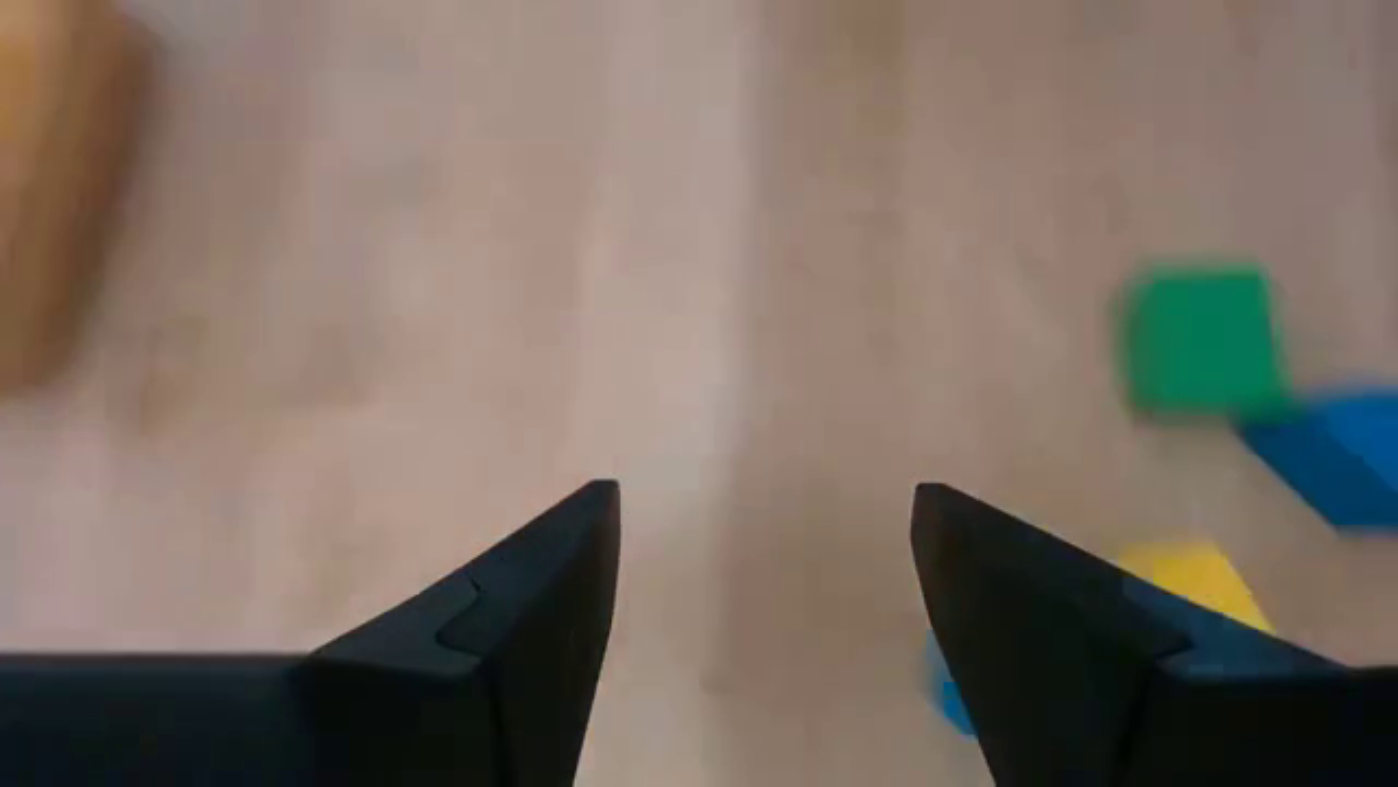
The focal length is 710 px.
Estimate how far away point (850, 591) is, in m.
0.189
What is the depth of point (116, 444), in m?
0.207
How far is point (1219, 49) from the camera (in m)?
0.206
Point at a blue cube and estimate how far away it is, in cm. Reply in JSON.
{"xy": [1327, 447], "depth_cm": 16.8}
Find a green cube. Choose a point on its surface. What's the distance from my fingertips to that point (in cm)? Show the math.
Where the fingertips would meet: pixel (770, 524), depth ~ 11.0 cm
Green cube: pixel (1202, 353), depth ~ 17.2 cm
Ahead = object depth - fingertip depth = 17.2 - 11.0 = 6.2 cm
Right of the fingertips ~ 11.2 cm
Down from the fingertips ~ -3.1 cm
Total distance = sqrt(ahead**2 + right**2 + down**2) = sqrt(6.2**2 + 11.2**2 + (-3.1)**2) = 13.2 cm
